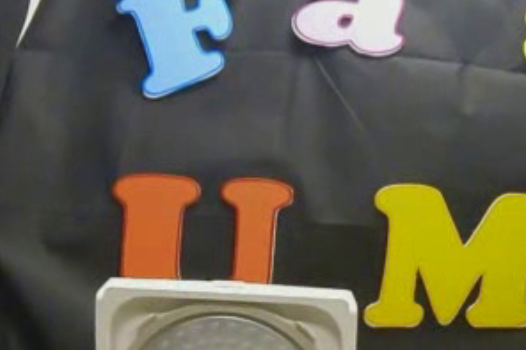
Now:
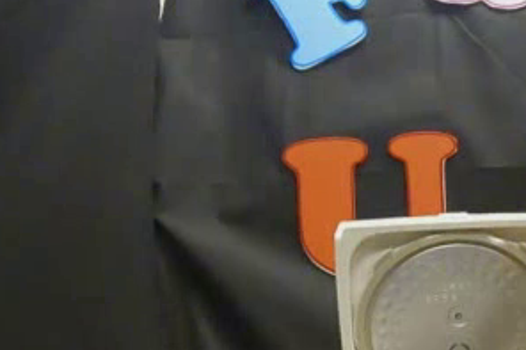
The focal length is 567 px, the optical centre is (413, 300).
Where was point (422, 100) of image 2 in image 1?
[264, 144]
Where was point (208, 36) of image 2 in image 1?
[68, 51]
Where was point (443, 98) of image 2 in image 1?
[287, 144]
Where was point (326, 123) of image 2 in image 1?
[163, 158]
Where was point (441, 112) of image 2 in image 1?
[282, 159]
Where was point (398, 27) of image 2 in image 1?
[257, 64]
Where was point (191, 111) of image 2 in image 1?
[35, 128]
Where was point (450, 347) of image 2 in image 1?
out of view
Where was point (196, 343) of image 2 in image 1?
out of view
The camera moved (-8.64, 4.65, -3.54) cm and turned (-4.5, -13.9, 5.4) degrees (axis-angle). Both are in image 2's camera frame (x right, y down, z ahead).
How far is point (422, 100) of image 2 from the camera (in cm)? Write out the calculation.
In image 1: (264, 144)
Lens distortion: too large to triangulate
Depth by eye: about 104.2 cm
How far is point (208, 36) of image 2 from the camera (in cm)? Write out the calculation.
In image 1: (68, 51)
Lens distortion: too large to triangulate
Depth by eye: about 103.3 cm
